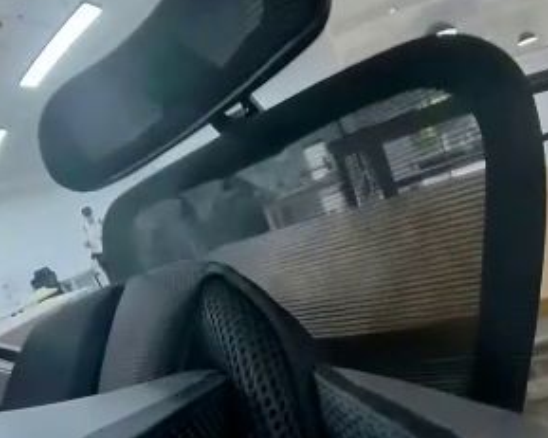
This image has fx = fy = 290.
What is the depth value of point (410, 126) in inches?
7.8 inches.
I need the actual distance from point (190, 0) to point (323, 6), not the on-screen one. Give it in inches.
4.8 inches.
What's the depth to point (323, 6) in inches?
5.9 inches.
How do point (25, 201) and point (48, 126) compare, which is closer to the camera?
Point (48, 126).
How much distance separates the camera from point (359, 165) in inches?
8.9 inches.
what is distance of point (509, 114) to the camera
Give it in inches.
6.1 inches.
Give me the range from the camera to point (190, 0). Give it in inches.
7.9 inches.
